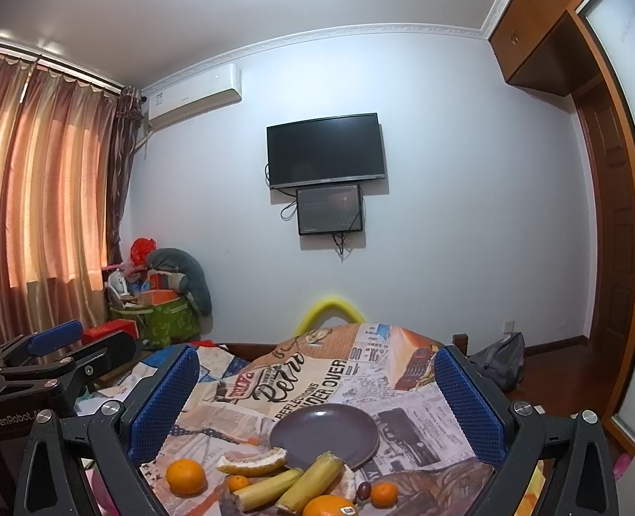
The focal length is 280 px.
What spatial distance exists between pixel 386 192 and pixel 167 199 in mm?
1629

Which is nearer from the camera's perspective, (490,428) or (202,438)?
(490,428)

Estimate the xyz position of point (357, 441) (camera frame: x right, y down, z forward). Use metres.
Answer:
(0.071, 0.316, 0.406)

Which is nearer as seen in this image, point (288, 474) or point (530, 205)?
point (288, 474)

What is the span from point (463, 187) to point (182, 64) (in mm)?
2369

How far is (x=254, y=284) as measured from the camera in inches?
73.02

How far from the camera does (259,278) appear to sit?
184.7 centimetres

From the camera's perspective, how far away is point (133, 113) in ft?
5.905

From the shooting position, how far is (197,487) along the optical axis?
0.270 metres

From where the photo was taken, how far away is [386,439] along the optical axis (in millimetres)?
407

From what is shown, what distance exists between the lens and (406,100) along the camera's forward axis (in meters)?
1.595

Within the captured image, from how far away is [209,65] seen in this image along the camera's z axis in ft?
5.813

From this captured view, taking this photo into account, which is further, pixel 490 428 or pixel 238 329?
pixel 238 329

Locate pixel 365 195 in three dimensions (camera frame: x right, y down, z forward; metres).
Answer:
(0.298, -0.390, 1.693)

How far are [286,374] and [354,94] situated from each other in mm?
1736

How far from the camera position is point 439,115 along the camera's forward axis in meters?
1.565

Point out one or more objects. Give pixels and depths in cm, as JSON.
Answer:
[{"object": "empty purple plate", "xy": [324, 431], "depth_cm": 44.9}]

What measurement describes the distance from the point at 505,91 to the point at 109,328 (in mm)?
2848
